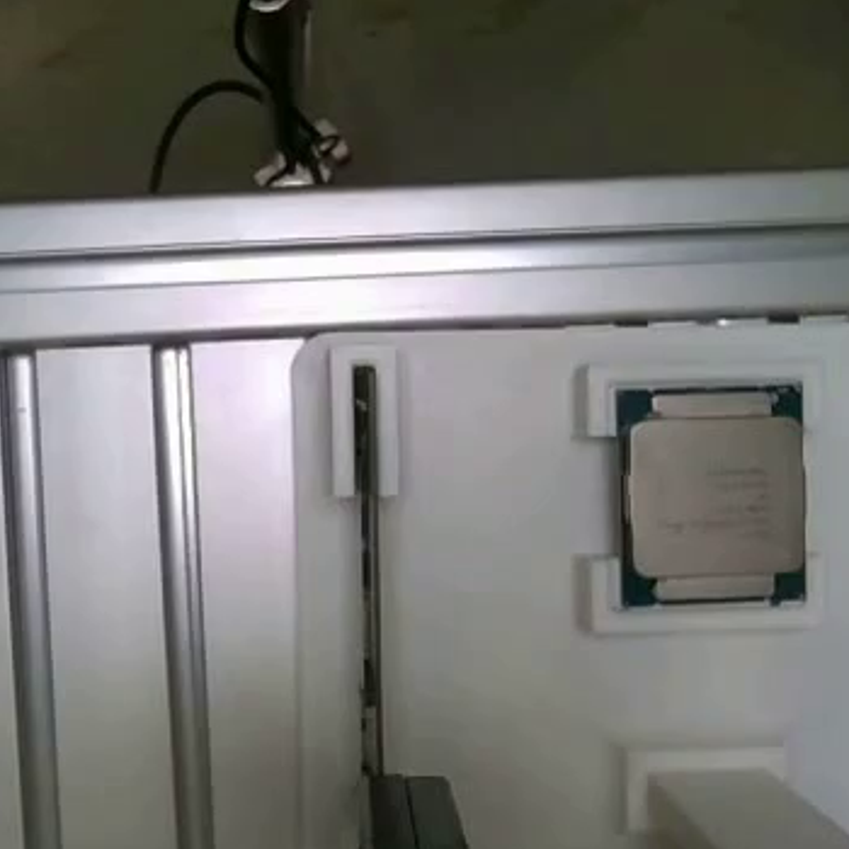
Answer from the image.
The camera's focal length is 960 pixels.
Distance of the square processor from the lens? I'd say 22.5 cm.
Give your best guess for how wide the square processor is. I'd say 4.3 cm.
